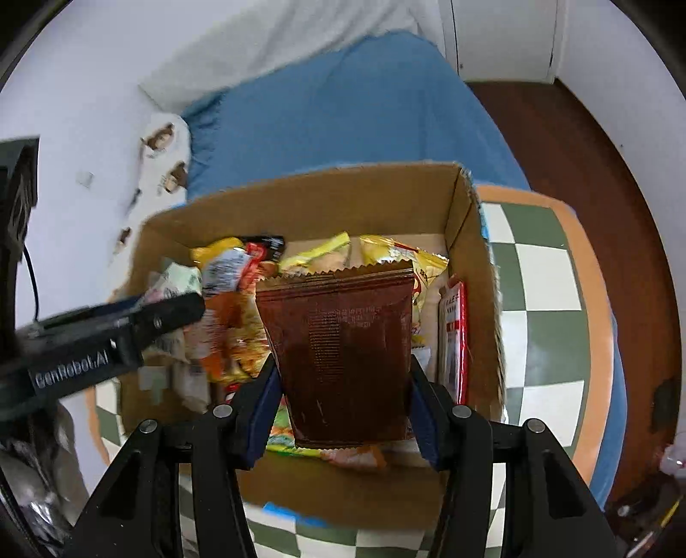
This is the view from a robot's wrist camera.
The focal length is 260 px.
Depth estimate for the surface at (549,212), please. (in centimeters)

25.2 centimeters

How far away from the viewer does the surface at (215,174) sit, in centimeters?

90.2 centimeters

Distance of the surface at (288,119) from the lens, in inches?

33.3 inches

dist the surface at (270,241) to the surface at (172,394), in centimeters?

22.6 centimeters

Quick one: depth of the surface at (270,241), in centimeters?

27.3 centimeters

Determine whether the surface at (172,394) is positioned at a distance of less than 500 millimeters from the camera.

yes

